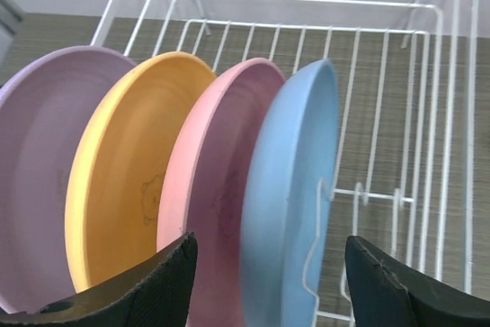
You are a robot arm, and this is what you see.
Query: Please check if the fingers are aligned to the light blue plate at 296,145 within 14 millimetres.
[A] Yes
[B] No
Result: B
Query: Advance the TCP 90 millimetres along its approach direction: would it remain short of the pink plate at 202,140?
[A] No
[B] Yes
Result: A
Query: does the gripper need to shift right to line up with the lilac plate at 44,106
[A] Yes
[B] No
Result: B
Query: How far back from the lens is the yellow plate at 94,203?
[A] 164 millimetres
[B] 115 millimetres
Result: A
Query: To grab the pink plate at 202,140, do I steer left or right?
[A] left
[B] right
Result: A
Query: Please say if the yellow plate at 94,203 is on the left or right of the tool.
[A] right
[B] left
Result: B
